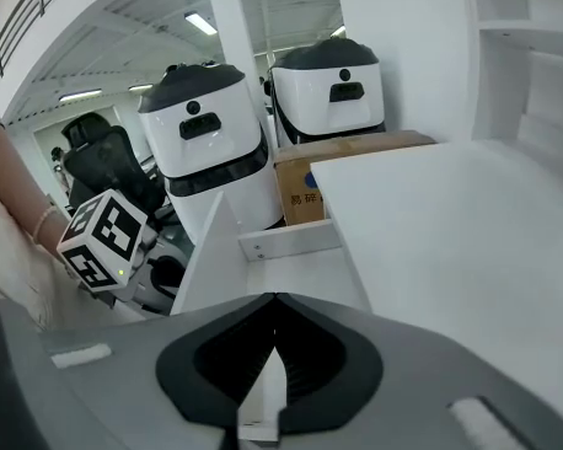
Prompt: please estimate depth for the surface at [189, 103]
A) 298 mm
B) 570 mm
Response: B

Prompt: please estimate depth for the surface at [364, 241]
A) 256 mm
B) 177 mm
Response: B

Prompt: please estimate depth for the surface at [321, 48]
A) 396 mm
B) 575 mm
C) 836 mm
D) 273 mm
Response: B

Prompt: please estimate depth for the surface at [289, 42]
A) 3491 mm
B) 7209 mm
Response: A

Prompt: please estimate depth for the surface at [199, 57]
A) 3251 mm
B) 6225 mm
Response: A

Prompt: please estimate depth for the surface at [207, 325]
A) 253 mm
B) 72 mm
C) 135 mm
D) 39 mm
Response: B

Prompt: Give the depth of the surface at [406, 58] relative to the camera.
A) 212 mm
B) 561 mm
C) 345 mm
Response: B

Prompt: How far is the surface at [406, 58] from the surface at [207, 325]?
A) 532 mm
B) 1117 mm
Response: B

